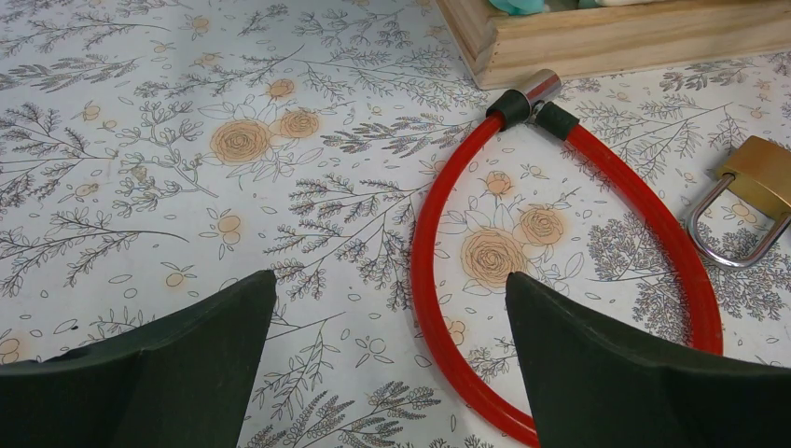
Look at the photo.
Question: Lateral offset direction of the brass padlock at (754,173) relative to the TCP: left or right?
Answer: Right

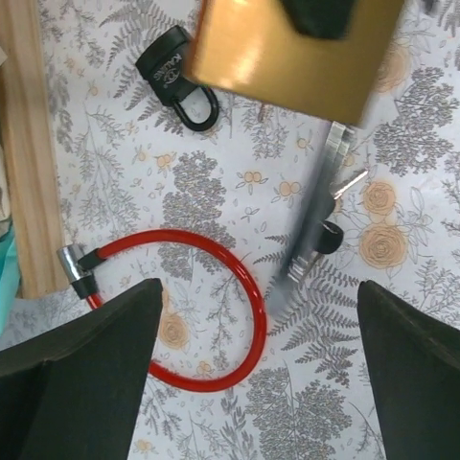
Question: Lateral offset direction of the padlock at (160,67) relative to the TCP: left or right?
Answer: Left

